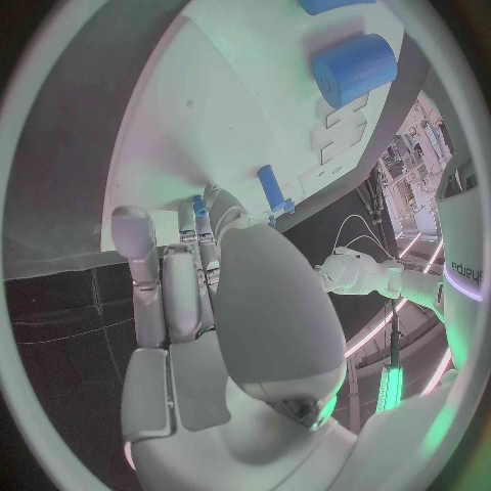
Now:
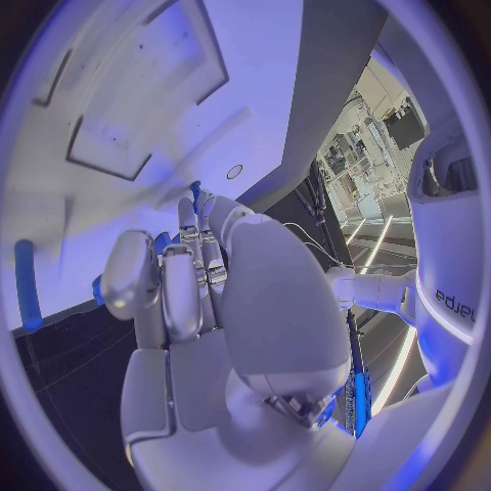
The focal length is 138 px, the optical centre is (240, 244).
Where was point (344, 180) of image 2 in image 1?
[401, 186]
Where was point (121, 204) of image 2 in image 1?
[294, 172]
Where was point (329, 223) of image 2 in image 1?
[385, 225]
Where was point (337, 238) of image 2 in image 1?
[390, 245]
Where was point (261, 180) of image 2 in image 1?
[341, 177]
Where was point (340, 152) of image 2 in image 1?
[397, 155]
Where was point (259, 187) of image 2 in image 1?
[337, 182]
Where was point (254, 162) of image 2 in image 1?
[344, 165]
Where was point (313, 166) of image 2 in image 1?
[374, 169]
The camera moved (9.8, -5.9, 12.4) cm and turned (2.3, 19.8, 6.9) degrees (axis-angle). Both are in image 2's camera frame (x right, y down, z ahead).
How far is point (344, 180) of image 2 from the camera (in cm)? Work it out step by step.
In image 1: (401, 186)
Lens distortion: too large to triangulate
Depth ≈ 287.2 cm
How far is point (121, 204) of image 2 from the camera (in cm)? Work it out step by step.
In image 1: (294, 172)
Lens distortion: too large to triangulate
Depth ≈ 8.5 cm
